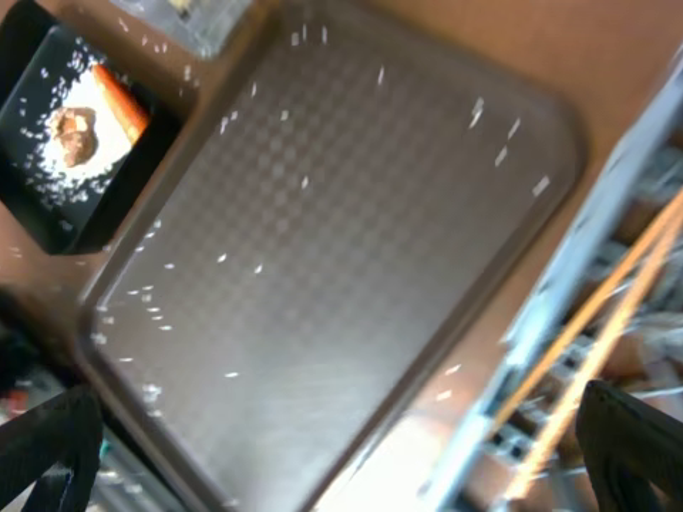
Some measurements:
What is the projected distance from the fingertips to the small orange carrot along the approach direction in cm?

38.4 cm

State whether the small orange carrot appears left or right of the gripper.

Left

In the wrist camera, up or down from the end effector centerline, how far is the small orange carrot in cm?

Up 1.0 cm

